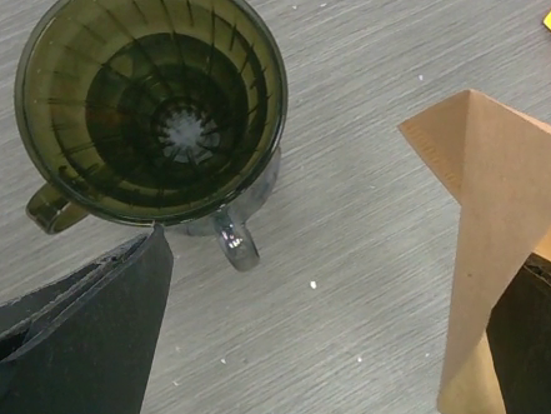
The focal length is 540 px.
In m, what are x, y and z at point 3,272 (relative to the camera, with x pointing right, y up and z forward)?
(-0.181, -0.043, 0.386)

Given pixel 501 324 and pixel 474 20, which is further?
pixel 474 20

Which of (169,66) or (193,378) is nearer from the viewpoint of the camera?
(169,66)

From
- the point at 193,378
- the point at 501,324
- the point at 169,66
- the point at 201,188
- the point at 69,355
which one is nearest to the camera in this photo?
the point at 69,355

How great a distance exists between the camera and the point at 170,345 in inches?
15.14

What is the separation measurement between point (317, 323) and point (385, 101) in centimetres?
16.9

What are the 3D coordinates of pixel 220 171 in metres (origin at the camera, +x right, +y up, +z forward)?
(-0.025, 0.017, 0.256)

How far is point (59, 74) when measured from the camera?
0.767 feet

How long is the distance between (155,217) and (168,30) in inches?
3.48

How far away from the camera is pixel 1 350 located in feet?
0.265

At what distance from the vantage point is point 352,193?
1.284ft

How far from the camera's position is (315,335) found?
0.386 metres

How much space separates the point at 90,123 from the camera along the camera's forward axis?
0.252m

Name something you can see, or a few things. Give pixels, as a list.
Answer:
- filter [519, 195]

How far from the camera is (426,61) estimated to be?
397mm

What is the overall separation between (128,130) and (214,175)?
53 mm

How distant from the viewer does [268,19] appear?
39.7 cm

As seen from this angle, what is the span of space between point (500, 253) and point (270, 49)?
13.9cm
